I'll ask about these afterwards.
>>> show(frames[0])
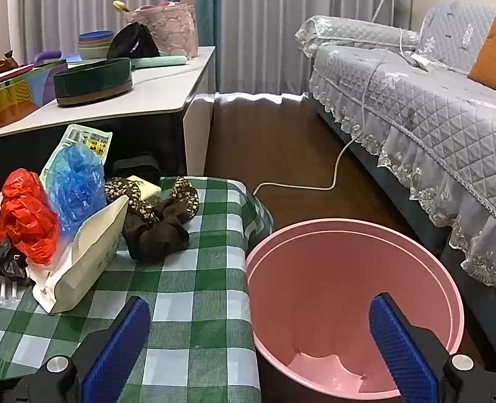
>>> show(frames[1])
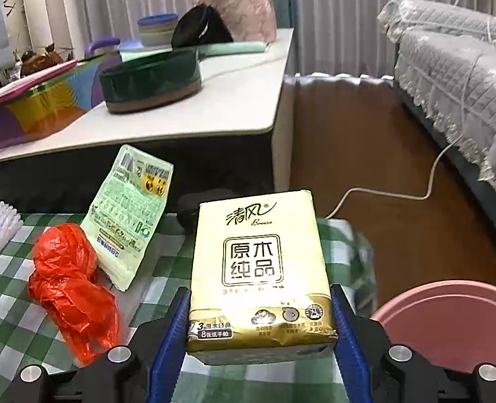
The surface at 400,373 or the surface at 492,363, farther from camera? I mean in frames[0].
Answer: The surface at 492,363 is further away.
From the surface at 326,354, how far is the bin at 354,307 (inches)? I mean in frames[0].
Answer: ~5.1 inches
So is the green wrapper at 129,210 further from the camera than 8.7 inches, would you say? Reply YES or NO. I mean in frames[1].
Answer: YES
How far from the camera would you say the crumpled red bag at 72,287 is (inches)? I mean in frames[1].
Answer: Looks like 8.2 inches.
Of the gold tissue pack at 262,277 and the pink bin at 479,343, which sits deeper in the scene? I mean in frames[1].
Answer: The farther one is the pink bin.
